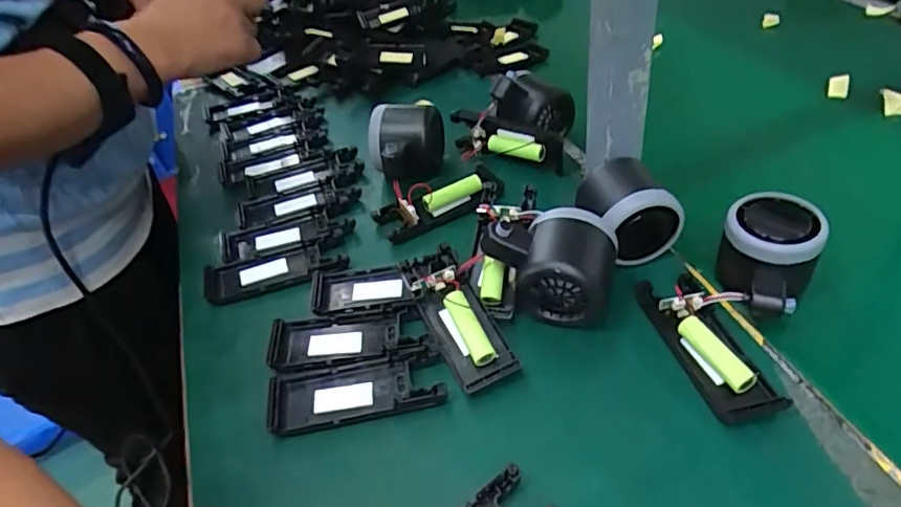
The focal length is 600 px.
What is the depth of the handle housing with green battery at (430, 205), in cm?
47.3
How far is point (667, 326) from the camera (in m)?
0.34
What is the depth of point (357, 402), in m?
0.35
